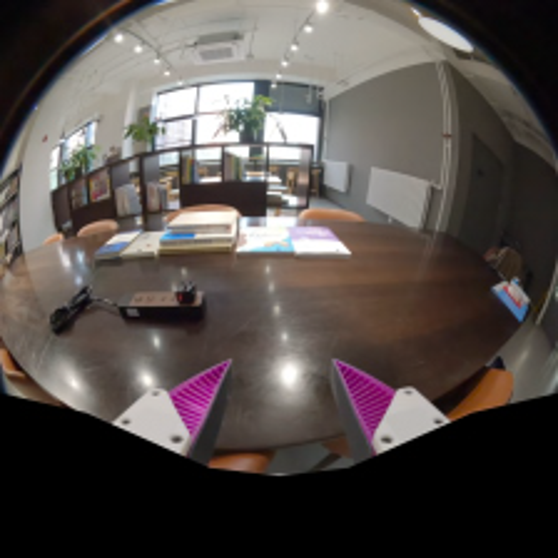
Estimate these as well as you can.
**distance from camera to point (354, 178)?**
415.2 cm

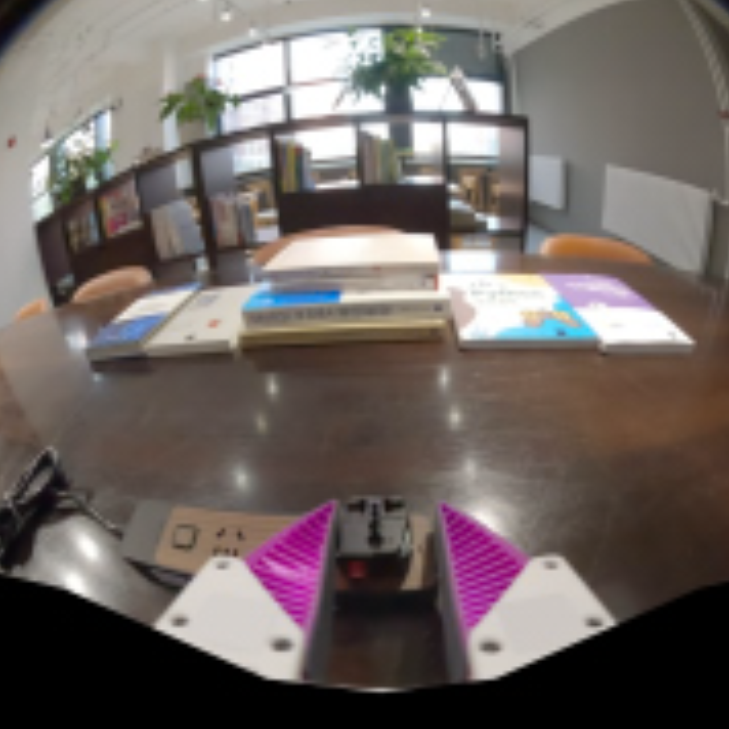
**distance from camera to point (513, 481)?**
25.7 cm

